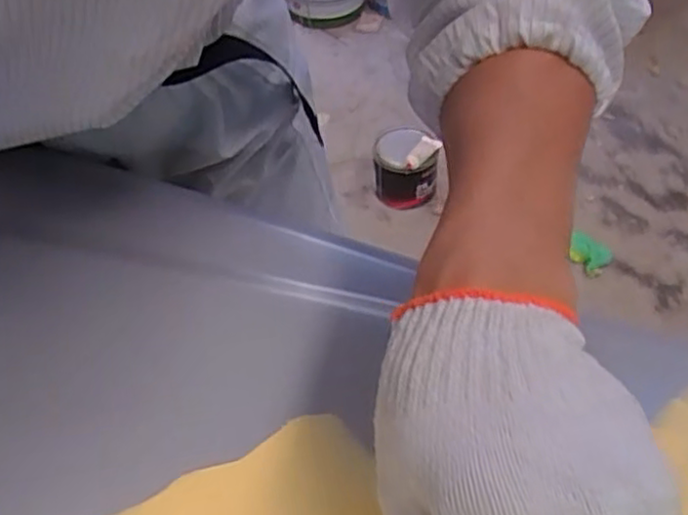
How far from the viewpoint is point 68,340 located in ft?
1.332

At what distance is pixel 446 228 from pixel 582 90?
10.3cm

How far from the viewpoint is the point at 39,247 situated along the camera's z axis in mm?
479

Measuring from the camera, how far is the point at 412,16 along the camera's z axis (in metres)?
0.378

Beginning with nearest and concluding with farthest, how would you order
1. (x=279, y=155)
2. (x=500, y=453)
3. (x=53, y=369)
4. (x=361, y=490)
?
(x=500, y=453) → (x=361, y=490) → (x=53, y=369) → (x=279, y=155)

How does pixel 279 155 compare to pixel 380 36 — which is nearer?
pixel 279 155

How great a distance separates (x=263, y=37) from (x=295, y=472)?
0.391m

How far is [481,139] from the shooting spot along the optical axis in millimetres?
282

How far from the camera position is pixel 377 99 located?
1.973 metres

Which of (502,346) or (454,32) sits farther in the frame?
(454,32)

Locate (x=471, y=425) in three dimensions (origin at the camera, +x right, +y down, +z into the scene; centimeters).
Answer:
(3.7, 4.9, 20.0)

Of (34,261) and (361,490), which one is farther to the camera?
(34,261)

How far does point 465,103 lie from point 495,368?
0.465 feet

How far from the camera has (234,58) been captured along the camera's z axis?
54.9 centimetres

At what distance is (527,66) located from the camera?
300mm

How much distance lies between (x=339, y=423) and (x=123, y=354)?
0.481 ft

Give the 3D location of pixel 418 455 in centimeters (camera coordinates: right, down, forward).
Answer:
(2.2, 5.8, 20.4)

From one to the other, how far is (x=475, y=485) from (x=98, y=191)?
1.408ft

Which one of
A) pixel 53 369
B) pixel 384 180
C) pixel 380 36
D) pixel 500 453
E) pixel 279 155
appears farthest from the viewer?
pixel 380 36

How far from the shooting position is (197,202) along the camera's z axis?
513mm

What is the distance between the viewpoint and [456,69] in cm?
32.1

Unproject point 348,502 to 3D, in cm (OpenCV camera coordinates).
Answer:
(0.2, 10.8, 30.6)

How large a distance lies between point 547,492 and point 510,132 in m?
0.149
